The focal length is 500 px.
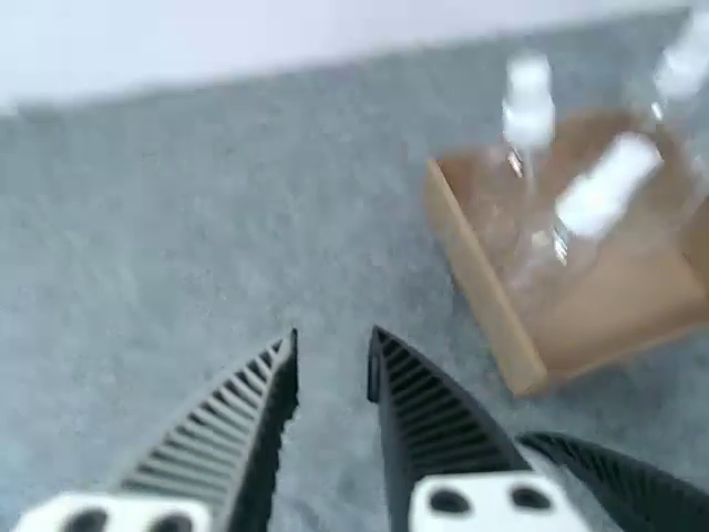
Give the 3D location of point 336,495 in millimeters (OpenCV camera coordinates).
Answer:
(-10, 134, 298)

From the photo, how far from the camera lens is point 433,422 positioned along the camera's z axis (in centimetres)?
9.3

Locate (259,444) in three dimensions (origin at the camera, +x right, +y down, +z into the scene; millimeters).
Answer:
(-17, 31, 90)

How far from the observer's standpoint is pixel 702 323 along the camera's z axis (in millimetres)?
291

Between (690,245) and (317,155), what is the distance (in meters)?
0.28

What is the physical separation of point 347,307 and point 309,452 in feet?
0.32

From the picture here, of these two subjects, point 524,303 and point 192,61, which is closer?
point 524,303

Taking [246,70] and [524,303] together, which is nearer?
[524,303]

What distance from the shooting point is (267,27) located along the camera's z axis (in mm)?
430

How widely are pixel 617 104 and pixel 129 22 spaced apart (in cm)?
40.9

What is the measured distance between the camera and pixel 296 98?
1.452ft

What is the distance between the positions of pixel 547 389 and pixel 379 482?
117 millimetres

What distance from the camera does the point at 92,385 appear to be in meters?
0.34

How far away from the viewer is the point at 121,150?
0.43 meters

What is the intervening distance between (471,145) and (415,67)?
102mm

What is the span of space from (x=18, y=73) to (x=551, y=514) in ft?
1.74

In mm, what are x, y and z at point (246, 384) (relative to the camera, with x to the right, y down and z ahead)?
(-22, 24, 105)

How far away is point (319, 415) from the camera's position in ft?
1.04

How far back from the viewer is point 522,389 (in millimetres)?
293

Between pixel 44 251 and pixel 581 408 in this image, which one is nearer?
pixel 581 408

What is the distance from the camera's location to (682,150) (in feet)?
1.06
